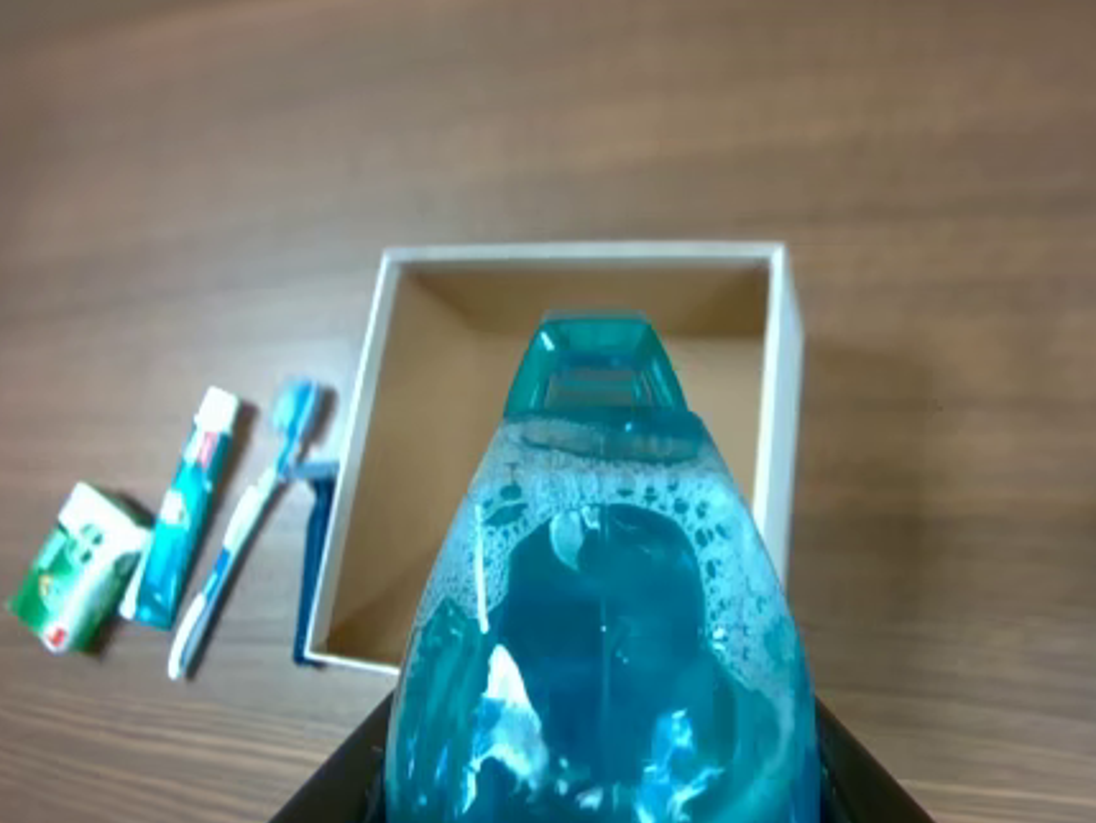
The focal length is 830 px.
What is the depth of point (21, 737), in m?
0.50
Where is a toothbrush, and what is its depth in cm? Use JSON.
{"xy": [300, 399], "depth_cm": 49.8}
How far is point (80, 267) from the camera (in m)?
0.60
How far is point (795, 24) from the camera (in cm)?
48.0
